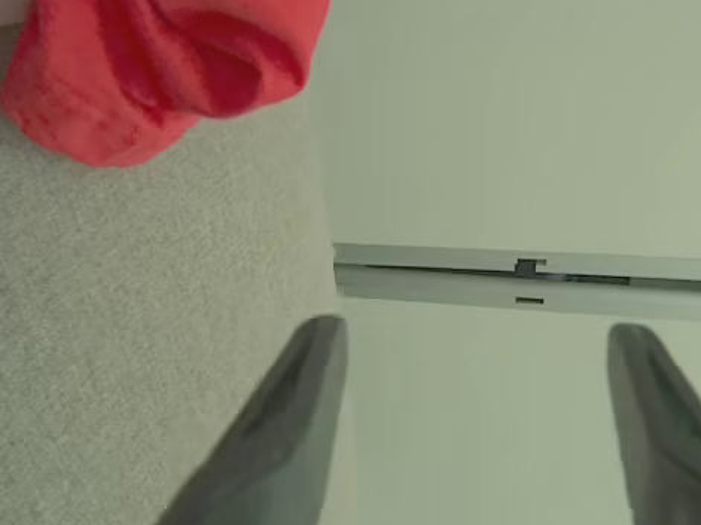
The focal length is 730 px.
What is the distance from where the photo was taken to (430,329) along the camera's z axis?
0.916m

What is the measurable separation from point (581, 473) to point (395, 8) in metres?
0.645

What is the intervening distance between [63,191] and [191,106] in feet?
0.158

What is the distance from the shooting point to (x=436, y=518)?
3.469 ft

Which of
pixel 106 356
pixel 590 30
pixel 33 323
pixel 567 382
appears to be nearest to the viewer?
pixel 33 323

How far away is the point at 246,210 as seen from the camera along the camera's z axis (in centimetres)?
32.8

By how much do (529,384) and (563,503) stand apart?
0.690ft

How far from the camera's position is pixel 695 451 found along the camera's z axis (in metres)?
0.079

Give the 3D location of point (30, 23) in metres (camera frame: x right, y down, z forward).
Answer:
(-0.074, -0.056, 0.183)

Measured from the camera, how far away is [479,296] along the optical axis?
88.0 centimetres

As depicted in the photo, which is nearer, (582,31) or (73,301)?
(73,301)

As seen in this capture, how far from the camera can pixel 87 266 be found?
22.7cm

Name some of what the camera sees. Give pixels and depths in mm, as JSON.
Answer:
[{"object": "garment", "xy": [157, 49], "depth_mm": 189}]

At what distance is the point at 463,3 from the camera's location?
73.3 centimetres

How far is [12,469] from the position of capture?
0.202m

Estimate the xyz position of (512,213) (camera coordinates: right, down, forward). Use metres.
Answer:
(0.187, -0.057, 0.821)

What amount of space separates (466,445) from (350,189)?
15.50 inches
